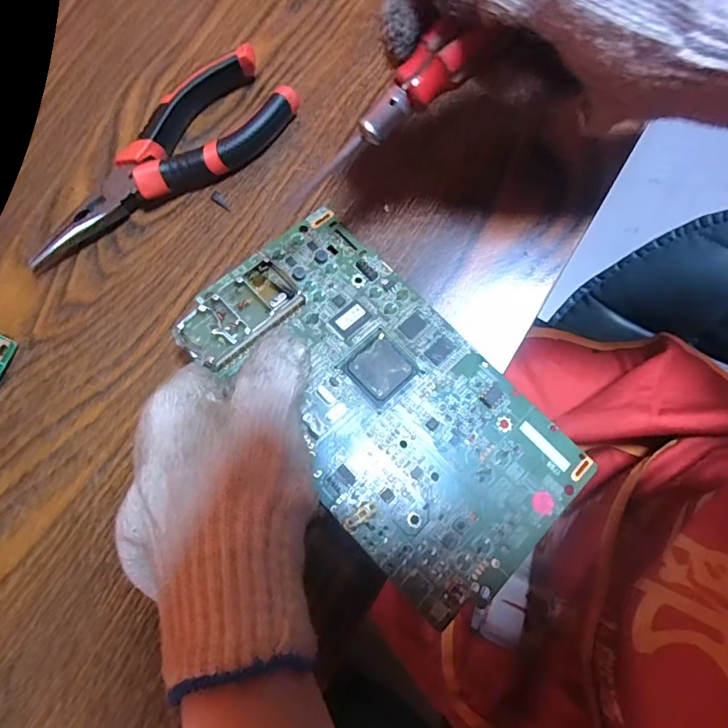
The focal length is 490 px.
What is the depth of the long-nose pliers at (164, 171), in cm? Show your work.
Edge pixels: (60, 260), (281, 85)
Actual size across the view ≈ 14.8 cm
Size in pixels = √((281 - 60)² + (260 - 85)²) = 282 px
Depth = focal length × actual size / size in pixels = 490 × 14.8 / 282 = 25.7 cm
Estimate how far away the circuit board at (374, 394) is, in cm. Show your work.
Edge pixels: (226, 272), (520, 566)
Actual size across the view ≈ 19.1 cm
Size in pixels = √((520 - 226)² + (566 - 272)²) = 416 px
Depth = focal length × actual size / size in pixels = 490 × 19.1 / 416 = 22.5 cm
